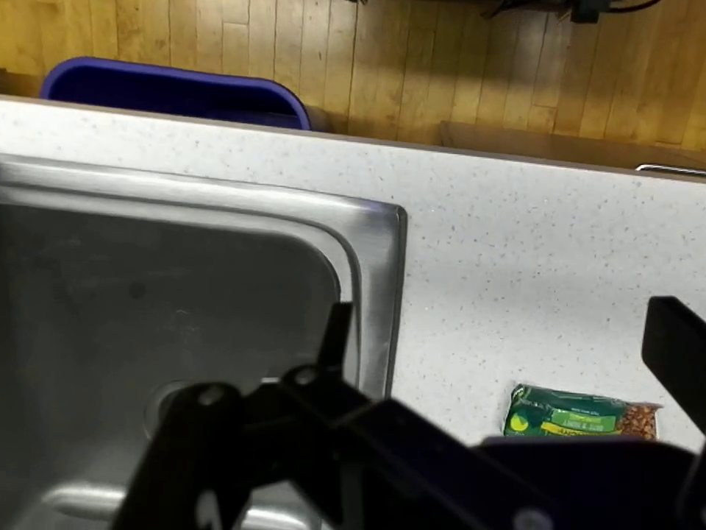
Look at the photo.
In terms of depth, which comes first from the camera: the surface at (282, 294) or the surface at (116, 58)?
=> the surface at (282, 294)
Measure how far the surface at (534, 428) and the surface at (116, 58) are from each other. No need to be exact. Say it as you would aloud.
=> one hundred twenty-five centimetres
Where along the depth axis is the surface at (12, 59), counting from the camera? No need to be exact. Say it as you would aloud.
=> one hundred thirty-one centimetres
How far away from the viewer does the surface at (612, 199) sit? No need to be exact. Say it as you would aloud.
=> thirty-eight centimetres
From where this photo was taken, how far away is the surface at (472, 133)? No need to be exact. Say it as you would aloud.
=> one hundred eleven centimetres
